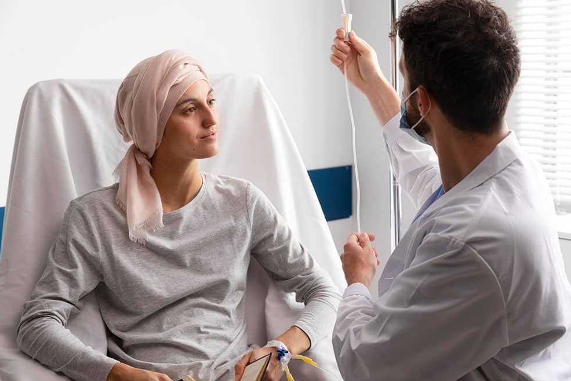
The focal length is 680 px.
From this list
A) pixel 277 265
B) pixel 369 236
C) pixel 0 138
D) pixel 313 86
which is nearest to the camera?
pixel 369 236

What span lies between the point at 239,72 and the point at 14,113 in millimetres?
921

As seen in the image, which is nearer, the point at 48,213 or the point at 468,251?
the point at 468,251

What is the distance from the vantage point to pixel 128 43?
2484 millimetres

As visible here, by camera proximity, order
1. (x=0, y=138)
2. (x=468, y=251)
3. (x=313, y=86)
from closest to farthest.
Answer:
(x=468, y=251) < (x=0, y=138) < (x=313, y=86)

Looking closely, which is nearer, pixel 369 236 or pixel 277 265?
pixel 369 236

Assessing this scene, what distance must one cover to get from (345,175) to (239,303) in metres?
1.49

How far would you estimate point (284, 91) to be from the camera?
2.96 metres

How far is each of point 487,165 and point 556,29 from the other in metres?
1.45

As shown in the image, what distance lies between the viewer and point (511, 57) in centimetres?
116

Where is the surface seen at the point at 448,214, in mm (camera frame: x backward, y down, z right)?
(-1155, 41, 278)

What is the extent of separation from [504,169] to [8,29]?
1699 millimetres

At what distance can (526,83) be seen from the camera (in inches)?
100

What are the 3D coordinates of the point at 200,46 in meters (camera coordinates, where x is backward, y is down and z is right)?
(-2.67, -0.56, -0.33)

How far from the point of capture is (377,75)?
71.7 inches

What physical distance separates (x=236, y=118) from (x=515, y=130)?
117 cm

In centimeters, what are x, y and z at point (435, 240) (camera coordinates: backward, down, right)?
(-114, 8, 25)

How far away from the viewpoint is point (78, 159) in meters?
1.89

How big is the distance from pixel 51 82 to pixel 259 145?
63cm

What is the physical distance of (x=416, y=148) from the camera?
1755 mm

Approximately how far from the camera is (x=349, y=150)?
3230 millimetres

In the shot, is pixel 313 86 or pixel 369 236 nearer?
pixel 369 236

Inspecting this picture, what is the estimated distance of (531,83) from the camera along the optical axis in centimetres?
252
